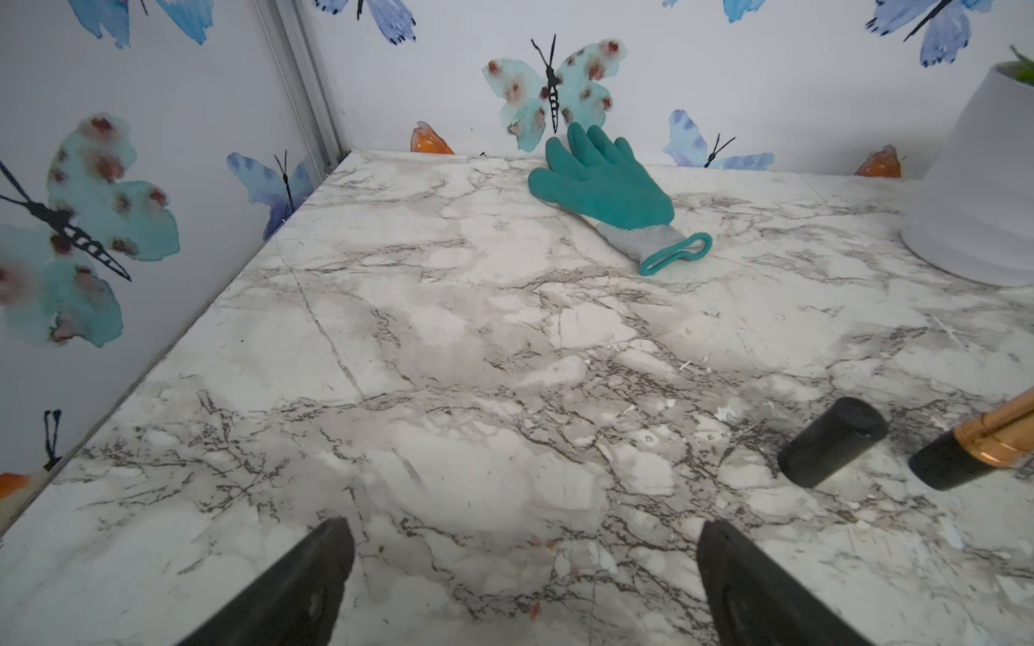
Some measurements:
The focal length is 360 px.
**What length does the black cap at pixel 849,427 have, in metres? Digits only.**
0.047

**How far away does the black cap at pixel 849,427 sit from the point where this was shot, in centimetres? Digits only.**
14.5

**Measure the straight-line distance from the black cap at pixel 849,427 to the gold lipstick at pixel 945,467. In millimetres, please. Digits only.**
69

